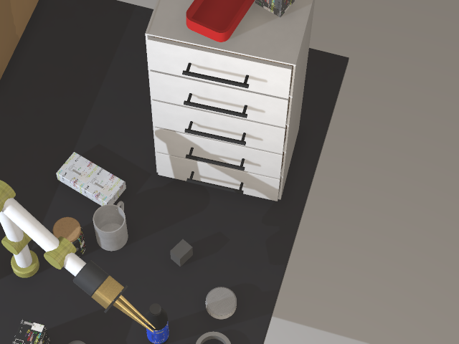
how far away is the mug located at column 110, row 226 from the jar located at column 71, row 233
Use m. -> Approximately 0.17 m.
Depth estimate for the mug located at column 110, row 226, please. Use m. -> Approximately 3.23 m.
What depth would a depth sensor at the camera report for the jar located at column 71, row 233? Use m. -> Approximately 3.10 m.
